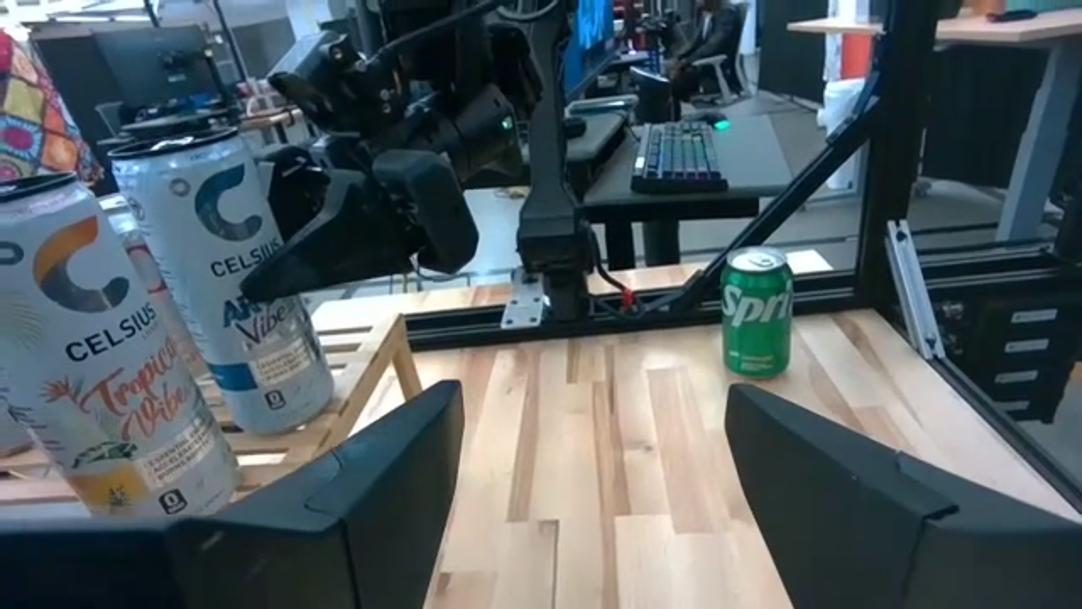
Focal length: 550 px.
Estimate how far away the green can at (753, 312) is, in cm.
50.1
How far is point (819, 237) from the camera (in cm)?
268.2
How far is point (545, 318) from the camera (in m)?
0.69
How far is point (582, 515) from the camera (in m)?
0.44
